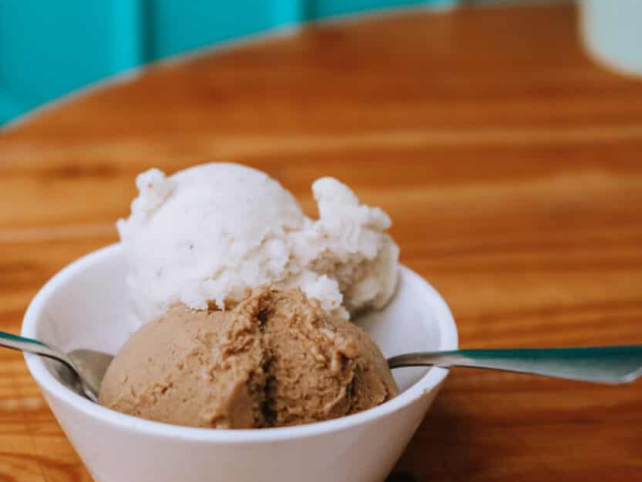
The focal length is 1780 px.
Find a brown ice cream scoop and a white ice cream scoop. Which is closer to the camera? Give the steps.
Brown ice cream scoop: pixel (247, 366), depth ≈ 46.1 cm
White ice cream scoop: pixel (250, 242), depth ≈ 51.4 cm
Compare the depths: 46.1 < 51.4
Closer: brown ice cream scoop
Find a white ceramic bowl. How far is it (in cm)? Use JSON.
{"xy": [232, 459], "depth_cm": 43.7}
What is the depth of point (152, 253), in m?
0.518
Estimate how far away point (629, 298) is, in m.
0.619
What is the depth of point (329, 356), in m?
0.466
